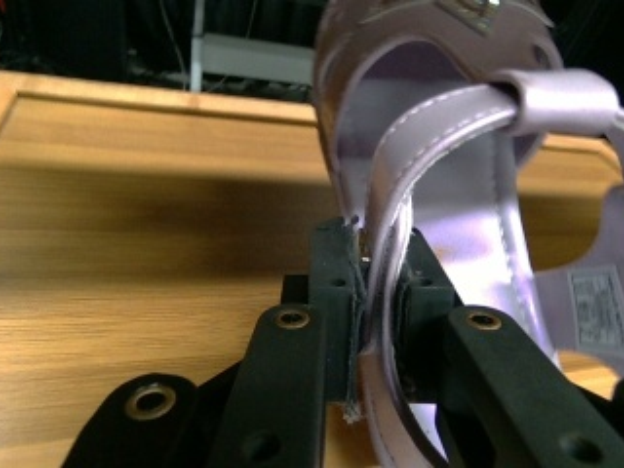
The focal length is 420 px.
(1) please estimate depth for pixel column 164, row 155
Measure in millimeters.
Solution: 217 millimetres
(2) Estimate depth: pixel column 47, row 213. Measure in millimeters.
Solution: 171 millimetres
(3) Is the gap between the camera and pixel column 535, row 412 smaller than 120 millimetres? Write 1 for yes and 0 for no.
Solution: 1
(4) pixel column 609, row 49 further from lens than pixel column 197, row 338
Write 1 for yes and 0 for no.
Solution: 1
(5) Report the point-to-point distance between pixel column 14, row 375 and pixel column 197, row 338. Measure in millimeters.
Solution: 51 millimetres
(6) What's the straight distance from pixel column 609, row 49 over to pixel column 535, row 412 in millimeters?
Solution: 1534 millimetres
